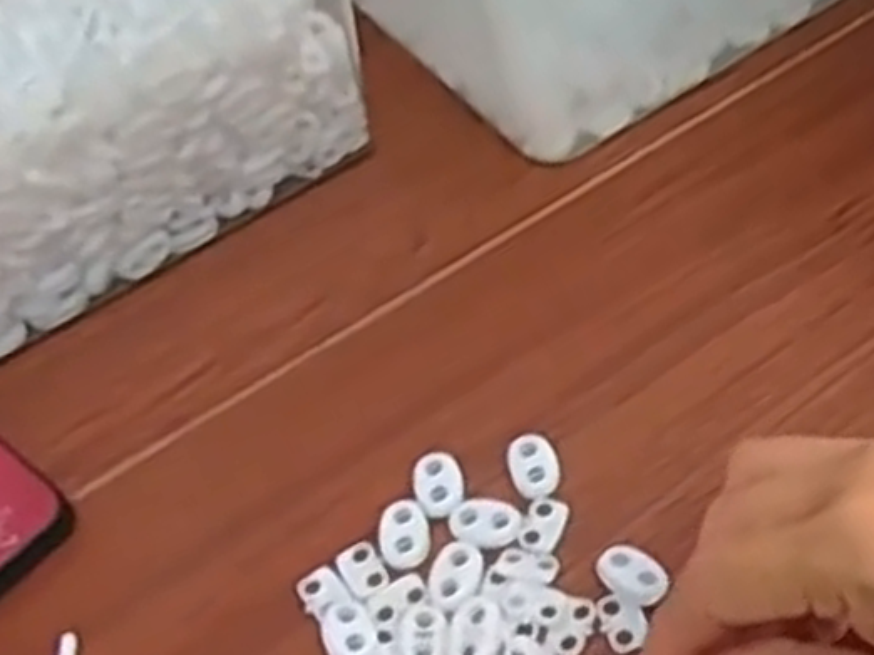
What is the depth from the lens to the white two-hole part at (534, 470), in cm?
39.8
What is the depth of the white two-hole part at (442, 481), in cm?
39.7
